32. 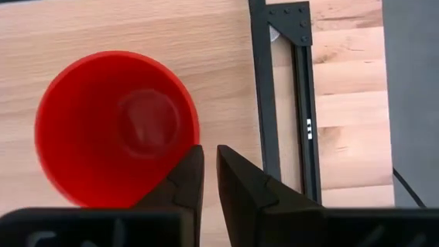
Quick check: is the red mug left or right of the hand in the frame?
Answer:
left
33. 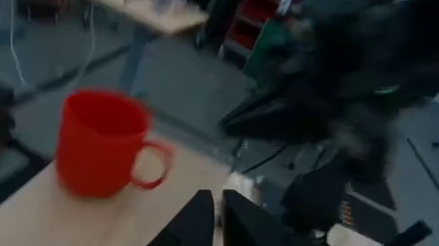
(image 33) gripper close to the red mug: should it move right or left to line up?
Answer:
left
